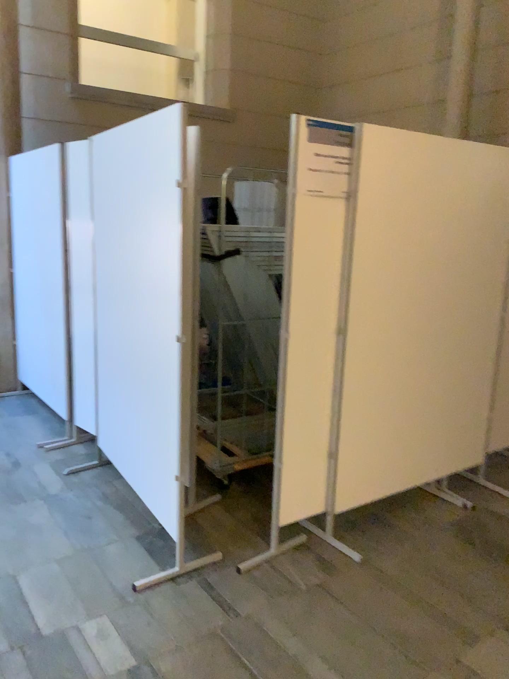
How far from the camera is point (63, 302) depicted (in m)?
3.65

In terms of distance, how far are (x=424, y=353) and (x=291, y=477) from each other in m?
0.96

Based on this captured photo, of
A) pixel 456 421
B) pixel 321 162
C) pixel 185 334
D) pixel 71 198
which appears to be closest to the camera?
pixel 321 162

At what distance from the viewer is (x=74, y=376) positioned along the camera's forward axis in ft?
12.3

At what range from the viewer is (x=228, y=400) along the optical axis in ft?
12.5

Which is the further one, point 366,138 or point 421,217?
point 421,217

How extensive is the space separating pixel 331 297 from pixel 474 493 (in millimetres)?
1623

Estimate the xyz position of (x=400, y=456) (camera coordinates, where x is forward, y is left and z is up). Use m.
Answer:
(3.00, -0.78, -0.66)

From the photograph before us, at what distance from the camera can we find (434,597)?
234 centimetres

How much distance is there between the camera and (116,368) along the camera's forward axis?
3.01m

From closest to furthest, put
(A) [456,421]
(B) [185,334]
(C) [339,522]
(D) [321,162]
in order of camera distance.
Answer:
1. (D) [321,162]
2. (B) [185,334]
3. (C) [339,522]
4. (A) [456,421]

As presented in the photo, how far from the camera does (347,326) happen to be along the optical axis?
8.47ft

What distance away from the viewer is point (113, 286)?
2914 millimetres

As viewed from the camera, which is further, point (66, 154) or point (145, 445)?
point (66, 154)

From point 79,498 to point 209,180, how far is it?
5.94 feet

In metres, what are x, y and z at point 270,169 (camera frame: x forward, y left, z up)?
(3.00, -0.09, 0.86)

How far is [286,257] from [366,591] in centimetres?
144

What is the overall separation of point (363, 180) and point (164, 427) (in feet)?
4.66

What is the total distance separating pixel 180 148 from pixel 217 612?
1935 mm

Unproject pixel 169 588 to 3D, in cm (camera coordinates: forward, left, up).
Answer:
(233, 35, -106)

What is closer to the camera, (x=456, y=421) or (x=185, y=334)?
(x=185, y=334)

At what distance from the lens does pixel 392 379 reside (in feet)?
9.29

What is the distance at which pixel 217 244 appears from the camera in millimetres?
2902
